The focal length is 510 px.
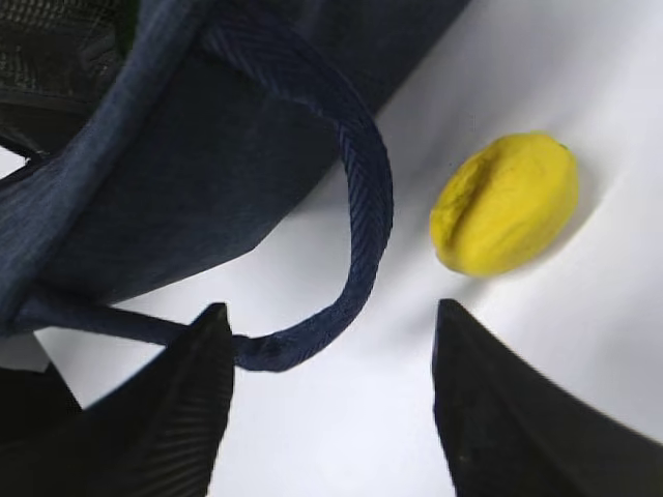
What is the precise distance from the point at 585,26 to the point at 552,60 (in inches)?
0.87

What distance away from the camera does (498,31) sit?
28.9 centimetres

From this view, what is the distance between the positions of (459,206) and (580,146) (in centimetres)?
7.3

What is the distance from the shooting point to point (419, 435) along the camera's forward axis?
276 millimetres

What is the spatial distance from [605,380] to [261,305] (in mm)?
209

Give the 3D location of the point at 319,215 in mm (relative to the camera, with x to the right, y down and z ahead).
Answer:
(-9, -9, 331)

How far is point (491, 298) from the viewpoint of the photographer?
266 mm

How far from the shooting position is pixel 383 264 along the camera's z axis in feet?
0.995

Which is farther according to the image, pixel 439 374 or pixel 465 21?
pixel 465 21

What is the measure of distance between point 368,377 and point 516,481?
234mm

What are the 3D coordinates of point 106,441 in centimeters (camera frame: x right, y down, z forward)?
(-3.0, 2.8, 6.7)

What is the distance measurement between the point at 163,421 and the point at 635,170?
24.2 centimetres

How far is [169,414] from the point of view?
0.077 metres

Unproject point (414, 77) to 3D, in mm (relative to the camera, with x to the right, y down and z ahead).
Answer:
(49, -93, 311)

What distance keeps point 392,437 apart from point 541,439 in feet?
0.767

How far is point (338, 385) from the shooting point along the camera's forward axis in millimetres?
307

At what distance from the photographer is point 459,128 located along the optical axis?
293 millimetres

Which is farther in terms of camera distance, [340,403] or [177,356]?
[340,403]

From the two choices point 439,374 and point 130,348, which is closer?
point 439,374

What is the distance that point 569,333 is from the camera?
0.802ft

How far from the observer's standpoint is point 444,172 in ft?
0.958

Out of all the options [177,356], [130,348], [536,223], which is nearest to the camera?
[177,356]

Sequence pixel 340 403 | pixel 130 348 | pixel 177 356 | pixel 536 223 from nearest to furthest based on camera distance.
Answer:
1. pixel 177 356
2. pixel 536 223
3. pixel 340 403
4. pixel 130 348
